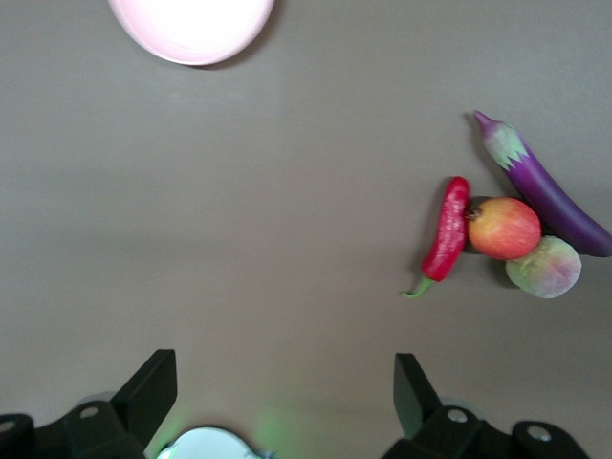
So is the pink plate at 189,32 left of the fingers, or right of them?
left
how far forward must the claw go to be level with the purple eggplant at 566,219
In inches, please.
11.2 inches
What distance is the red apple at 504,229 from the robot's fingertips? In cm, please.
35.3 centimeters
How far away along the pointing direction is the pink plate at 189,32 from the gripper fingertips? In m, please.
0.304 meters
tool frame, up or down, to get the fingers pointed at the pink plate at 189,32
up
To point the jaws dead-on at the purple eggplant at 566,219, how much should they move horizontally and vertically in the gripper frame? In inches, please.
12.6 inches right, 2.2 inches up
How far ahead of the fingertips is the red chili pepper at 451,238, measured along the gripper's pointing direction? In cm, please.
29.8 centimeters
